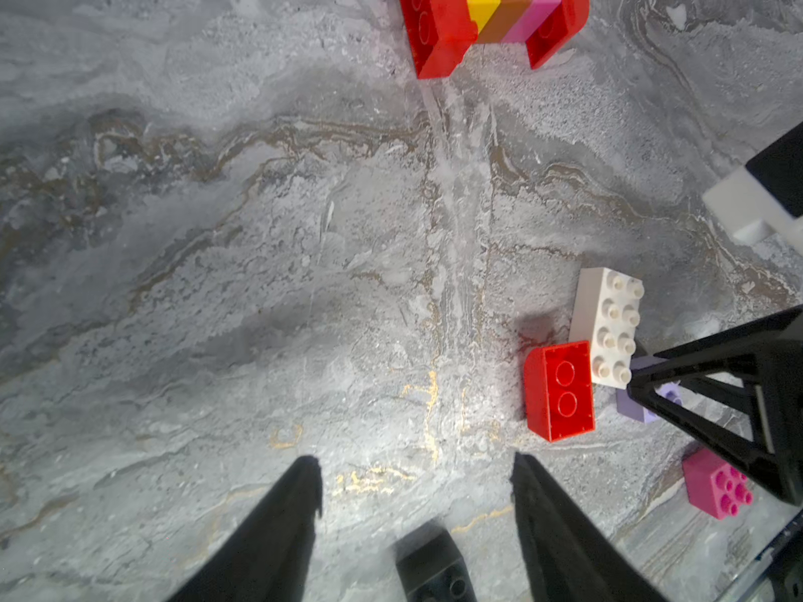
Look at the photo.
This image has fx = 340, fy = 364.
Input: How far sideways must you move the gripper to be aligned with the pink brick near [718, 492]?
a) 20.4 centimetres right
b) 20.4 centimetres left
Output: a) 20.4 centimetres right
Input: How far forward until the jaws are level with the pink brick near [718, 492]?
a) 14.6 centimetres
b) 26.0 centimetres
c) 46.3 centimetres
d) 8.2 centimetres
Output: d) 8.2 centimetres
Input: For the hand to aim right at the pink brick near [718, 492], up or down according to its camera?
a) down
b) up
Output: a) down
